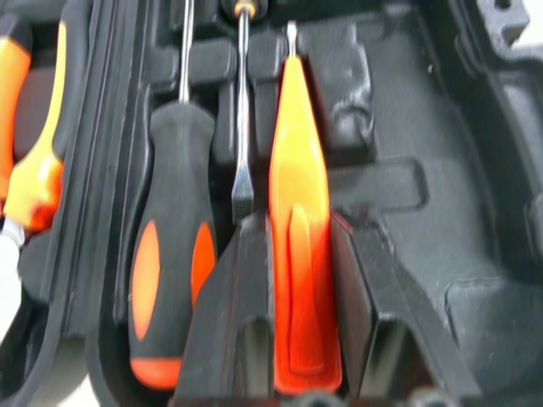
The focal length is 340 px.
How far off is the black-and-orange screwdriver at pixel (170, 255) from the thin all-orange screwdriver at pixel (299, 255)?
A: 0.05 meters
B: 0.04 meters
B
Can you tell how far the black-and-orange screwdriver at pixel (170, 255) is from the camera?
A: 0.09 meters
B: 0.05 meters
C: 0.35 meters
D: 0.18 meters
A
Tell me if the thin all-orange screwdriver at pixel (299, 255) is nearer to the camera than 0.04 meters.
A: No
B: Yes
A
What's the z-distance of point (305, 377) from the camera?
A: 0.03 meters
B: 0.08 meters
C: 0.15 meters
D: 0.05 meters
B
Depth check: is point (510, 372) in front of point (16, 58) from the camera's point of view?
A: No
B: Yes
B
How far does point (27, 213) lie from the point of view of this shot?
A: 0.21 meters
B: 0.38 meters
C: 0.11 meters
C
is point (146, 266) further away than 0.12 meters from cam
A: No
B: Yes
A
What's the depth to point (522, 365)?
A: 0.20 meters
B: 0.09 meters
B
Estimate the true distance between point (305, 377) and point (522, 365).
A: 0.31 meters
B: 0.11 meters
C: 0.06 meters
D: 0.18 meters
C
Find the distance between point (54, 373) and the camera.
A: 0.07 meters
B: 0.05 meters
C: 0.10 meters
C
